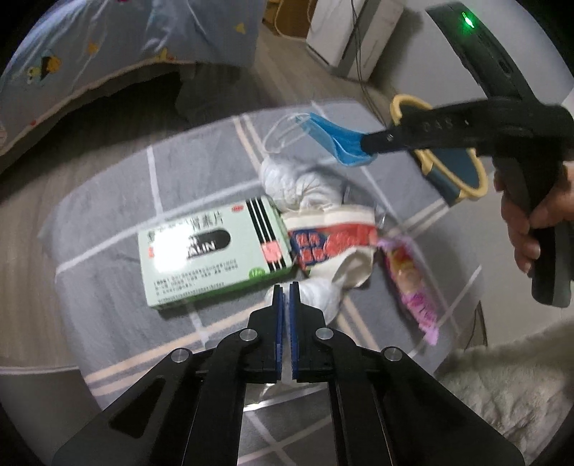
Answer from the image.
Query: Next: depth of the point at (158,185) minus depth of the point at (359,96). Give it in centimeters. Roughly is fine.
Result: Estimated -58 centimeters.
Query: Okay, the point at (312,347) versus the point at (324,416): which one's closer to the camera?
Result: Looks like the point at (312,347).
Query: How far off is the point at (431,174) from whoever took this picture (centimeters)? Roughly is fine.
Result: Around 27 centimeters.
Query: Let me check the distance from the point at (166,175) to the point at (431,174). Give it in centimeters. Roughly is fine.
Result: Estimated: 35 centimeters.
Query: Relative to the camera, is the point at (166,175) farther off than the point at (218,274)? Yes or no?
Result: Yes.
